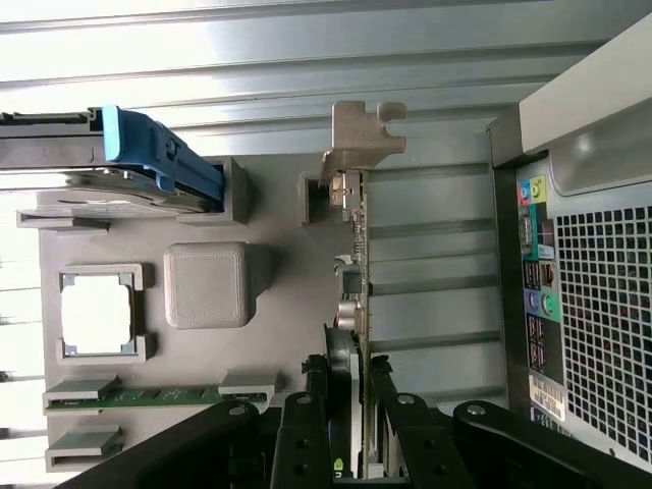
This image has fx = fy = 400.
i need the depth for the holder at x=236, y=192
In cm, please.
~24.4 cm.
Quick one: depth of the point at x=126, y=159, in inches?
~4.6 in.
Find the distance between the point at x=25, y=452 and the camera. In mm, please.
~282 mm.
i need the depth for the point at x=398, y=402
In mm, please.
~107 mm.
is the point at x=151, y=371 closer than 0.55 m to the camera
Yes.
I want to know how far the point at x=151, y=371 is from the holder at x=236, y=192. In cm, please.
~13.9 cm.
